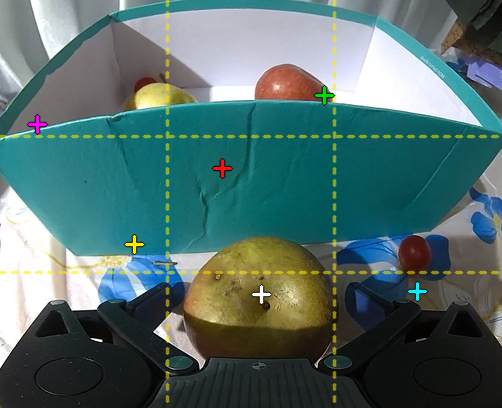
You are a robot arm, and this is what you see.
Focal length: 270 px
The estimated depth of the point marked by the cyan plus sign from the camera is 16 cm.
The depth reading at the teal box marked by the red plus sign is 11 cm.
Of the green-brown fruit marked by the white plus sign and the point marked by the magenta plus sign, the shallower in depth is the green-brown fruit marked by the white plus sign.
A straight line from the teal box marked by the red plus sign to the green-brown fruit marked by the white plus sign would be 5 cm long.
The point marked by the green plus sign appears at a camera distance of 21 cm.
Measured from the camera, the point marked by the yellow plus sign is 15 cm away.
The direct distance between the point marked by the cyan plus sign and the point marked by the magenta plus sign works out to 27 cm.
